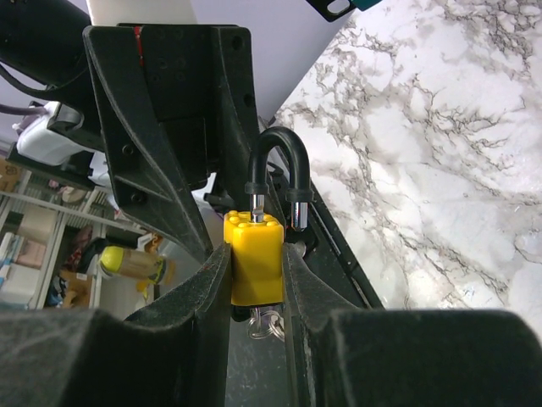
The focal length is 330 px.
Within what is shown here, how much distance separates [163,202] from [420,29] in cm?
48.5

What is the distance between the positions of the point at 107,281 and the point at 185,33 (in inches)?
113.10

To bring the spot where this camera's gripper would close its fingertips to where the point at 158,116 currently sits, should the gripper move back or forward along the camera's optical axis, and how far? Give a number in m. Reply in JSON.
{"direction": "forward", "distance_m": 0.041}

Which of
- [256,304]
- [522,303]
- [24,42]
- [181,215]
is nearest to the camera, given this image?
[256,304]

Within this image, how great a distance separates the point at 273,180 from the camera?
608 mm

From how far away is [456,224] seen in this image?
1.173 feet

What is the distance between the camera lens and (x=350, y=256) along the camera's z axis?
1.503ft

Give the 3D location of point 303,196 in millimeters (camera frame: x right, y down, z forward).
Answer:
(11, -3, 125)

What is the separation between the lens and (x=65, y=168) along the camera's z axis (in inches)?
19.01

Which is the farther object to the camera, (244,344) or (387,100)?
(244,344)

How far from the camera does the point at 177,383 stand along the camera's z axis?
0.061 meters

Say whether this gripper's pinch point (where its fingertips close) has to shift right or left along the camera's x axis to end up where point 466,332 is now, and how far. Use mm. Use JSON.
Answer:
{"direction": "right", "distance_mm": 25}

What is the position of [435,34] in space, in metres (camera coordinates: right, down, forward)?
(0.227, -0.239, 0.459)

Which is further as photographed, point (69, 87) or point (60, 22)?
point (69, 87)

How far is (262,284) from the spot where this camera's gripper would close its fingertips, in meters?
0.017

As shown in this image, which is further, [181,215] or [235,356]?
[235,356]

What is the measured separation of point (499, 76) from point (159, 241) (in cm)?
213.4

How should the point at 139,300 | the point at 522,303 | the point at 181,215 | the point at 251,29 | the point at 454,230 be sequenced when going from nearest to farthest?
the point at 181,215, the point at 522,303, the point at 454,230, the point at 251,29, the point at 139,300

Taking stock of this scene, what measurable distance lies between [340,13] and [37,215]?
273.2 cm

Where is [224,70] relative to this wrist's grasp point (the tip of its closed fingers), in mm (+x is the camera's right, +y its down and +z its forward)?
(-21, -95, 36)

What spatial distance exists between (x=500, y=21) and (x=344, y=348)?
0.498m

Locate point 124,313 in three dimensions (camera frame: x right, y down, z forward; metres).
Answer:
(-1.149, 0.831, 2.544)

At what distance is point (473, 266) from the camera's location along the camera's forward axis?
33.1cm

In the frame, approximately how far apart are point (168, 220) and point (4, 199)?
2.693 metres

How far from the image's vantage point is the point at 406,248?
0.393 m

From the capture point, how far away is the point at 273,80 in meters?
0.727

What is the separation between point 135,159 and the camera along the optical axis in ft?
0.621
